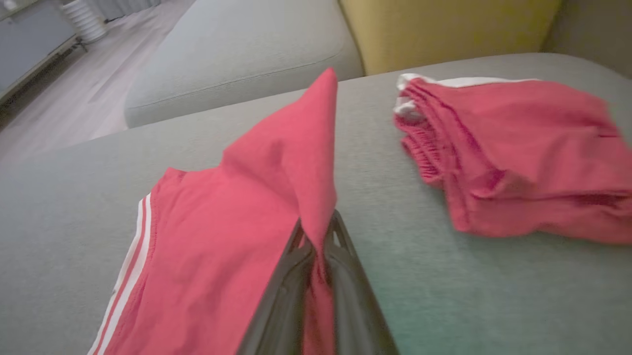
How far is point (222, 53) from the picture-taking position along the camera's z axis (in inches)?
20.66

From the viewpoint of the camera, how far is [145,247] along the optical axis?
7.77 inches

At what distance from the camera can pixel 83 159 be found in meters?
0.351

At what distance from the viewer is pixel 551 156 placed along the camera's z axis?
14.8 cm

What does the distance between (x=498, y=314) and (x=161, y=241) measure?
0.240m

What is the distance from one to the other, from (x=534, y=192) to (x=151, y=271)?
262mm

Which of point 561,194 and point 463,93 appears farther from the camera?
point 463,93

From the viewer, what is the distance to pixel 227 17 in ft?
2.113

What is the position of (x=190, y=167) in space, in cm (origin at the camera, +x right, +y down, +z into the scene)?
(-14.2, -3.3, 27.3)

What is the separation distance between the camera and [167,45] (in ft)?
2.104

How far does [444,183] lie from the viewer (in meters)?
0.173

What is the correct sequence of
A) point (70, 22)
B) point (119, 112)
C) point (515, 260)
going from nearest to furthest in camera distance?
1. point (515, 260)
2. point (119, 112)
3. point (70, 22)

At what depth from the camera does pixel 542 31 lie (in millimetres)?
387

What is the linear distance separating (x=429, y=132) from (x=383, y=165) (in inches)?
1.83

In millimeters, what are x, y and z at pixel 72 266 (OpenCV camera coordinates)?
(-235, 67, 225)

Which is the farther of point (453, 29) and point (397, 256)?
point (453, 29)

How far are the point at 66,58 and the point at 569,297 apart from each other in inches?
151.00

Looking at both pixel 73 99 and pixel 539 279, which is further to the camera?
pixel 73 99

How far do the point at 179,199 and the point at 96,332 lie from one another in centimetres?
12.3

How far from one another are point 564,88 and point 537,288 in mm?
169

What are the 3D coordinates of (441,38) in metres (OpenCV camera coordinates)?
(0.204, -0.260, 0.390)

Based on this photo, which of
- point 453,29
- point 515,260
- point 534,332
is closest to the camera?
point 534,332

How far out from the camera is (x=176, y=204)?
204 mm
